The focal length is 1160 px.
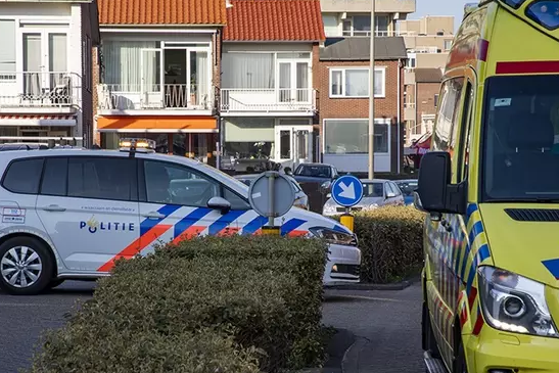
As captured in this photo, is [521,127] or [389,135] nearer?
[521,127]

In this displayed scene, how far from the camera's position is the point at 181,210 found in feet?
49.3

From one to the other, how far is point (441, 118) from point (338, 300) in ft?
21.6

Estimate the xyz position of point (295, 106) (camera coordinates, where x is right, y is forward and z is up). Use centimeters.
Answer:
(78, 5506, 378)

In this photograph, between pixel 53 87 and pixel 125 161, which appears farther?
pixel 53 87

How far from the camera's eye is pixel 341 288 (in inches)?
699

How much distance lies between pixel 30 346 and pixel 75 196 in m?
4.65

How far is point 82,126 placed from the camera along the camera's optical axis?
35.0 metres

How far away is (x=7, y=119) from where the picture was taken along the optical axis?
3406 cm

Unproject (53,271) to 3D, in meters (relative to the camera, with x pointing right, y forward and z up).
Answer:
(-2.98, 15.29, -1.12)

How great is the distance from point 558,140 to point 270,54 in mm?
48869

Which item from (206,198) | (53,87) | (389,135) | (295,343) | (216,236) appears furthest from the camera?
(389,135)

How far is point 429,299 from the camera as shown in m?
9.27

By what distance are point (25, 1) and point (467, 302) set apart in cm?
2906

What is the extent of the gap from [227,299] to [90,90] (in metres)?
34.3

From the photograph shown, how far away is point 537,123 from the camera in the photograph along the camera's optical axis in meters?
7.22

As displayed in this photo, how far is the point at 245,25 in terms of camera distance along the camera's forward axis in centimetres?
5559

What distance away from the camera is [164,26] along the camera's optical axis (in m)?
43.5

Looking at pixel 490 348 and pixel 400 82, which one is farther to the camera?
pixel 400 82

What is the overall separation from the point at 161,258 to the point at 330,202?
21246mm

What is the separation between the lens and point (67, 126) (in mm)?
34800

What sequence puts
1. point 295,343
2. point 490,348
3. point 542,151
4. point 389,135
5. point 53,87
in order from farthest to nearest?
point 389,135, point 53,87, point 295,343, point 542,151, point 490,348

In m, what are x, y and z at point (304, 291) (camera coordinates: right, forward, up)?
(0.18, 8.60, -0.78)
